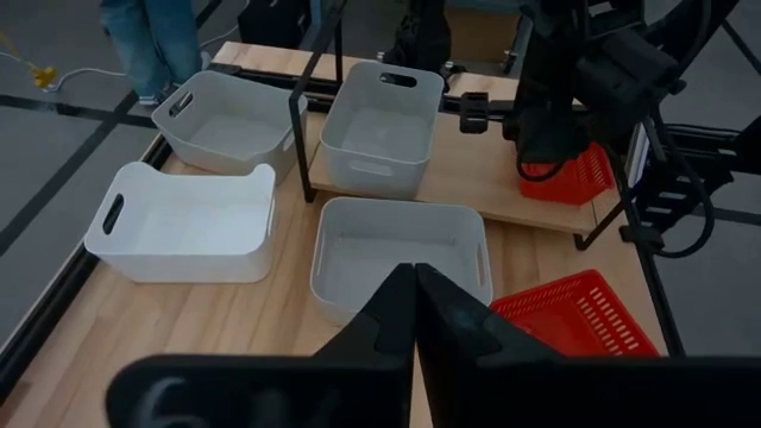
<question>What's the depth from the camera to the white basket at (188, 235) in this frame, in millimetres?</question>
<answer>About 512 millimetres from the camera.</answer>
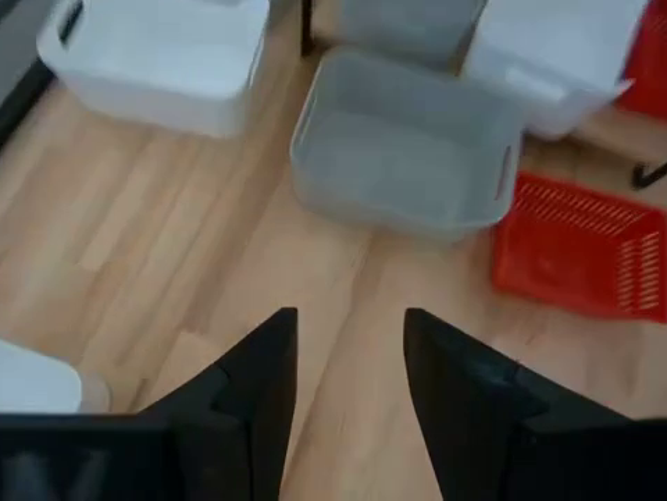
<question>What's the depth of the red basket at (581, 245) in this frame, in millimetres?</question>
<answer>About 462 millimetres from the camera.</answer>
